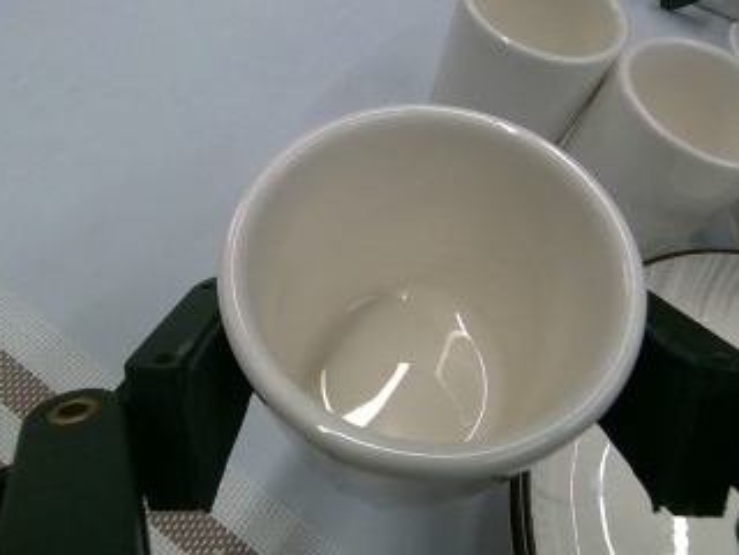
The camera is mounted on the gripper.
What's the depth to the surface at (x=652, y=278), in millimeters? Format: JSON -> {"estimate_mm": 166}
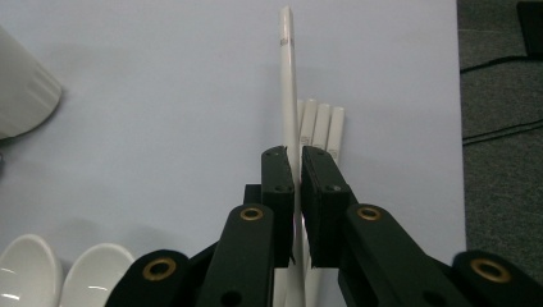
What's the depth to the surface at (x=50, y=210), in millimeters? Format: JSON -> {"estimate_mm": 165}
